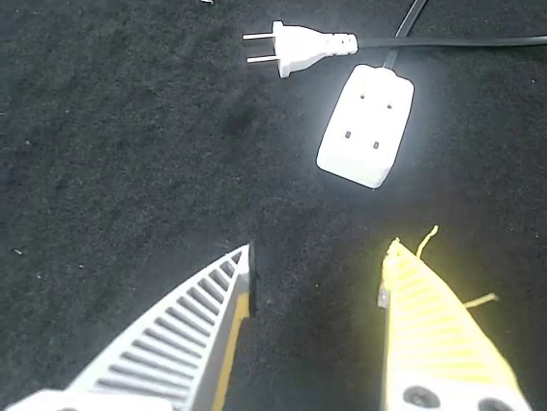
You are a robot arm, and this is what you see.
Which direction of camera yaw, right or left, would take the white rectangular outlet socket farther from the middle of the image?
Left.
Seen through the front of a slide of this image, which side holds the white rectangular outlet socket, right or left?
Right.
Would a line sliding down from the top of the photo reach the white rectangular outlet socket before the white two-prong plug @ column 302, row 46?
No.
